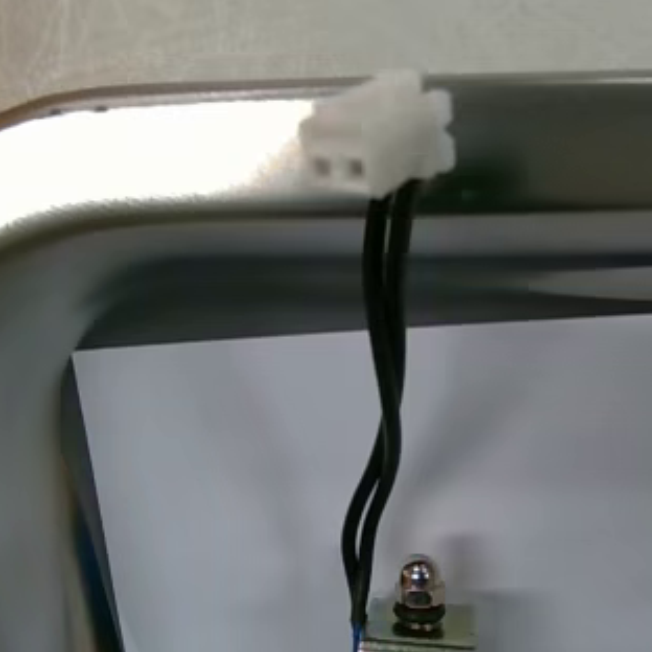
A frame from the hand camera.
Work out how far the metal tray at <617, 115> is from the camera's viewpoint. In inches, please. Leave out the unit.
2.8
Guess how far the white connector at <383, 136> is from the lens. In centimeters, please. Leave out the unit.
7.0
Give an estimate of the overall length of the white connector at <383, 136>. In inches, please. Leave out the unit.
0.5
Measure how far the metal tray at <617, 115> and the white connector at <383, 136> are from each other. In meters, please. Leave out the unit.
0.020
